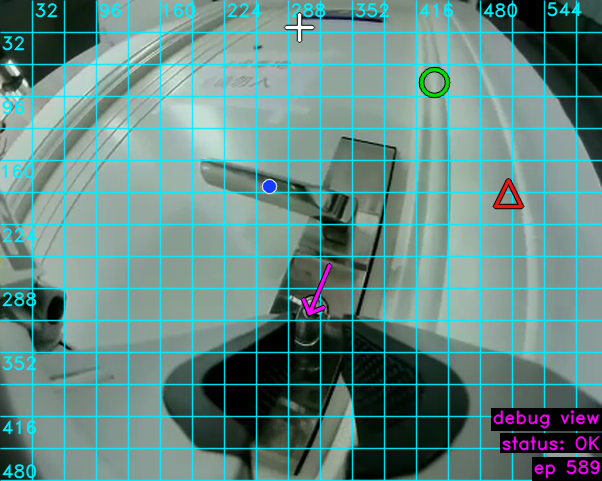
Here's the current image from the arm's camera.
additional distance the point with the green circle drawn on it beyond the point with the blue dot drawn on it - 75mm
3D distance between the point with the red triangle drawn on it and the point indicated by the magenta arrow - 197mm
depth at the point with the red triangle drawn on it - 132mm
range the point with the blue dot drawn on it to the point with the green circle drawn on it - 298mm
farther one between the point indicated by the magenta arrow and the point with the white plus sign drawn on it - the point with the white plus sign drawn on it
